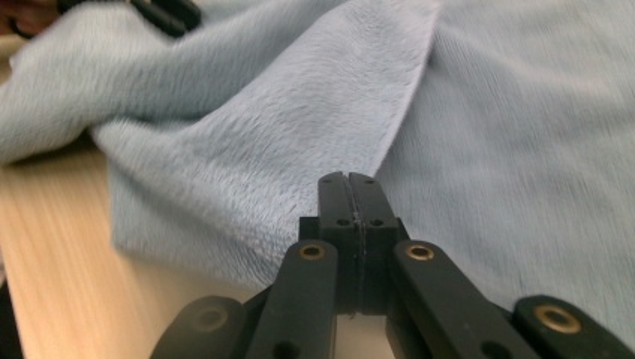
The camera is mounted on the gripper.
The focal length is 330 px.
[INFO] depth to the surface at 231,258: 5.7 inches
[INFO] viewer distance to the surface at 451,126: 7.7 inches
[INFO] farther from lens, the surface at 448,275 or the surface at 524,166: the surface at 524,166
